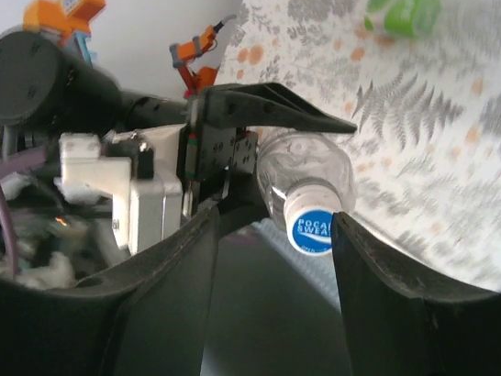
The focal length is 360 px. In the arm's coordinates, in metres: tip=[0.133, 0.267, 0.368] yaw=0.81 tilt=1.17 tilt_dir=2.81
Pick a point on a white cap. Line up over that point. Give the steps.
White cap: at (310, 207)
Spot straight below the gripper: (320, 216)
Offset right in the picture ≈ -0.004 m
Offset up in the picture ≈ 0.004 m
Picture right, in the arm's axes = (cos(yaw), sin(yaw)) = (cos(0.81), sin(0.81)) = (0.689, 0.724)
Picture up, in the arm's axes = (-sin(yaw), cos(yaw)) = (-0.724, 0.689)
Move = offset right × picture right + offset up × picture up = -0.004 × (0.689, 0.724) + 0.004 × (-0.724, 0.689) = (-0.006, 0.000) m
Target = tip + move = (0.133, 0.267) + (-0.006, 0.000) = (0.127, 0.267) m
Length of the move = √((-0.006)² + 0.000²) = 0.006 m
Lined up to begin with (within 0.02 m)? 0.006 < 0.02, so yes
